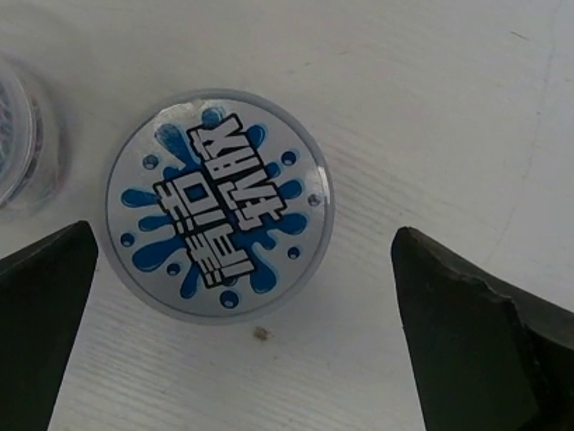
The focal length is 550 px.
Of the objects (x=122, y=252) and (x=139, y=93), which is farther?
(x=139, y=93)

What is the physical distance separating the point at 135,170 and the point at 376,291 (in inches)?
4.71

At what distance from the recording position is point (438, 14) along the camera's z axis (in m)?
0.216

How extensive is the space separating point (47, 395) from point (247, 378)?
0.367 feet

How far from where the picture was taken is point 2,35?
0.657 feet

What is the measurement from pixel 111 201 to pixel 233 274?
3.8 centimetres

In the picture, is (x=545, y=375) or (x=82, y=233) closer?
(x=545, y=375)

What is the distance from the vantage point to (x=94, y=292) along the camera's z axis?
0.215 meters

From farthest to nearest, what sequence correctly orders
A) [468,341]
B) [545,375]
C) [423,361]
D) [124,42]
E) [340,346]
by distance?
[340,346] > [124,42] > [423,361] > [468,341] > [545,375]

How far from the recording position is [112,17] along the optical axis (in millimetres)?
204

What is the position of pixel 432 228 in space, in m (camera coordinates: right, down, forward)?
(0.059, 0.005, 0.225)

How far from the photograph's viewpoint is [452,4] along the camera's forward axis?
0.709 ft

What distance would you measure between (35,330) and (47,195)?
4.20 inches

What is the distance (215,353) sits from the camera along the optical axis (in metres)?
0.222

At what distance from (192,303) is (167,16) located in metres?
0.118

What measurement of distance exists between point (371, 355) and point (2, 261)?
0.155 meters

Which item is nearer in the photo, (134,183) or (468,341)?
(468,341)

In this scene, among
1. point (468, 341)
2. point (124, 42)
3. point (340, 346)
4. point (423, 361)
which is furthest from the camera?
point (340, 346)

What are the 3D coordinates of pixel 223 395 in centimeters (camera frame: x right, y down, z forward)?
(-2.5, 7.2, 22.4)

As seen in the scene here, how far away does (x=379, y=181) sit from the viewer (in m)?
0.221

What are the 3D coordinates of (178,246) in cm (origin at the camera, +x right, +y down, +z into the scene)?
(-2.9, 0.8, 14.6)

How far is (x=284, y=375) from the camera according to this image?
0.740 feet

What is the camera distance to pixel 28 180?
0.554ft
